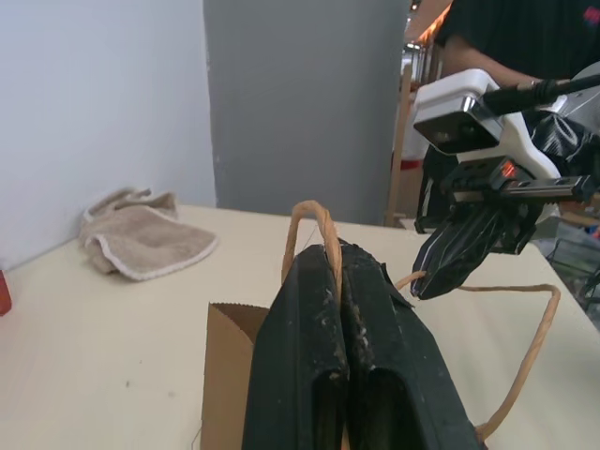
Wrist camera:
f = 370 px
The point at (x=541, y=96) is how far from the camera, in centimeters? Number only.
18.8
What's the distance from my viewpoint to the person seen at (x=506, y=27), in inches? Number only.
34.3
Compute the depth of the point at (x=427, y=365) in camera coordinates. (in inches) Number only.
2.4
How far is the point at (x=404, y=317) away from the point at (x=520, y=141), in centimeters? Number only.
19.1
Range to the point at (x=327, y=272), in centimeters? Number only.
7.4
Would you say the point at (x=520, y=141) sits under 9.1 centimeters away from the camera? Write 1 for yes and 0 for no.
0
